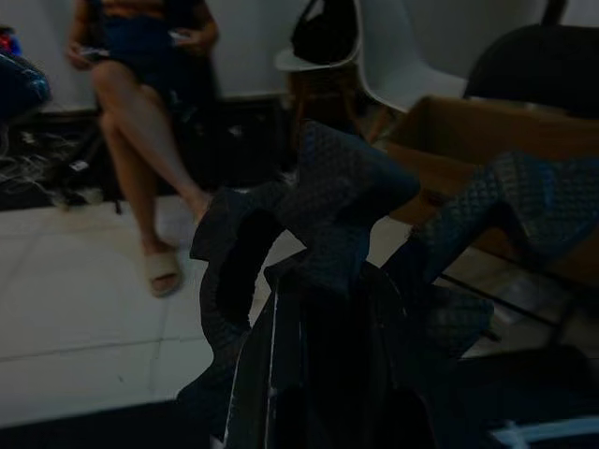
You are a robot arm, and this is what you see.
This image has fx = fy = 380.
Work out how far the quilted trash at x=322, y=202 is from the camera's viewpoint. roughly 93 millimetres
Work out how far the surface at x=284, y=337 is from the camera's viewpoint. roughly 71 millimetres
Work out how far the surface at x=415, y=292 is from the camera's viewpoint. roughly 100 millimetres
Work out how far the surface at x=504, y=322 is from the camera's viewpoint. roughly 971 millimetres
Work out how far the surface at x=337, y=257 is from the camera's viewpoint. roughly 86 millimetres
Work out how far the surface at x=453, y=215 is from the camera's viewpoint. roughly 100 millimetres
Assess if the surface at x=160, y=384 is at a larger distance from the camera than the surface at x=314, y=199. yes
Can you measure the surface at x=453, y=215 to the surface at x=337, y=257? roughly 36 millimetres
